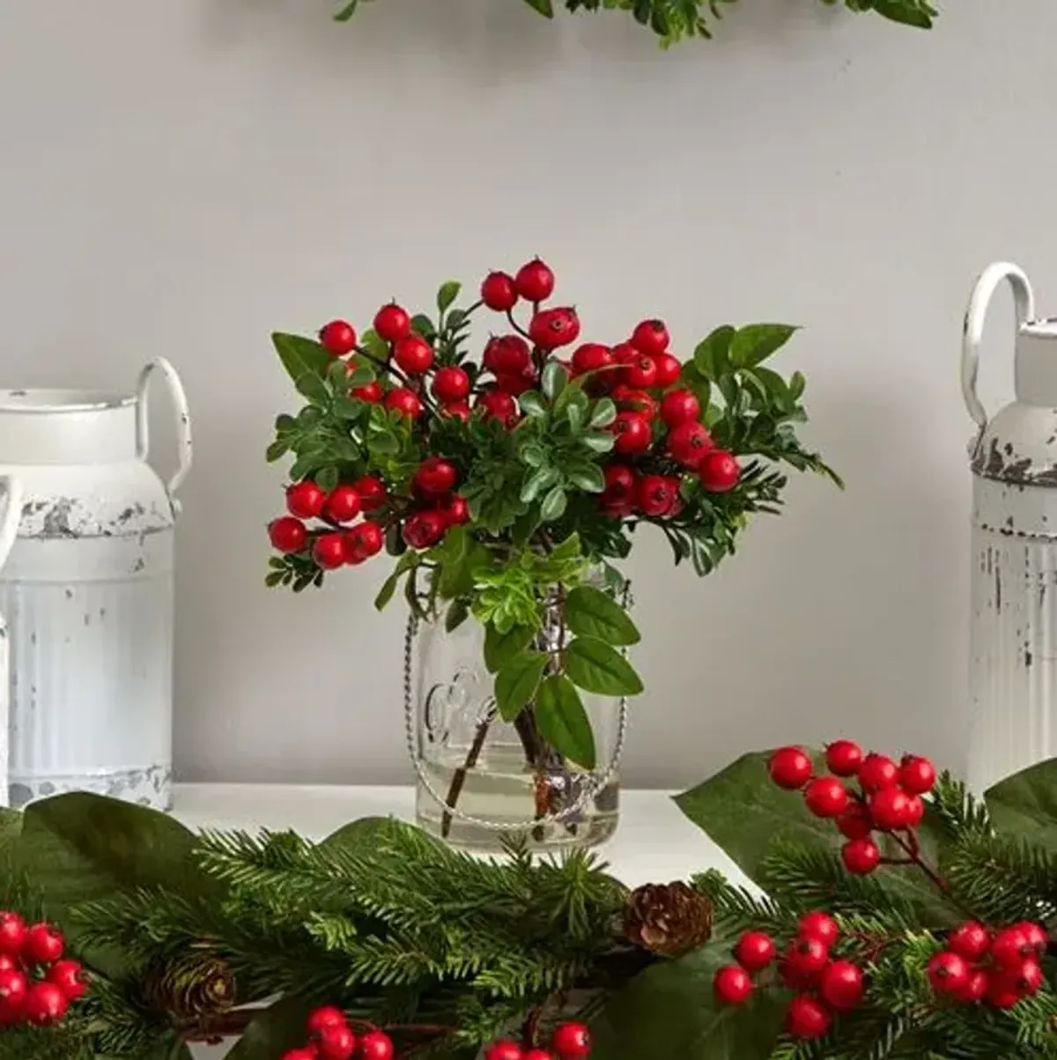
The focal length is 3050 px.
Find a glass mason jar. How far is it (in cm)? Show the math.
Pixel: (498, 752)
Edges: (407, 631), (593, 845)
Size in pixels = sqrt((593 - 407)**2 + (845 - 631)**2) = 284 px
Actual size ~ 14.4 cm
Depth = focal length * actual size / size in pixels = 3050 * 14.4 / 284 = 154.6 cm
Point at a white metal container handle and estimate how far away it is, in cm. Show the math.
Pixel: (981, 319)
Edges: (971, 414), (1008, 262)
Size in pixels = sqrt((1008 - 971)**2 + (414 - 262)**2) = 156 px
Actual size ~ 8.2 cm
Depth = focal length * actual size / size in pixels = 3050 * 8.2 / 156 = 160.3 cm
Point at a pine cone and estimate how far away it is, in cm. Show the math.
Pixel: (191, 987)
Edges: (143, 991), (234, 983)
Size in pixels = sqrt((234 - 143)**2 + (991 - 983)**2) = 91 px
Actual size ~ 3.3 cm
Depth = focal length * actual size / size in pixels = 3050 * 3.3 / 91 = 110.6 cm
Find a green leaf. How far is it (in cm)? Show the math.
Pixel: (565, 721)
Edges: (547, 678), (587, 768)
Size in pixels = sqrt((587 - 547)**2 + (768 - 678)**2) = 98 px
Actual size ~ 4.7 cm
Depth = focal length * actual size / size in pixels = 3050 * 4.7 / 98 = 146.3 cm
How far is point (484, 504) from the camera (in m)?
1.443
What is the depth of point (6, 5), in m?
1.688
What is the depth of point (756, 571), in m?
1.707
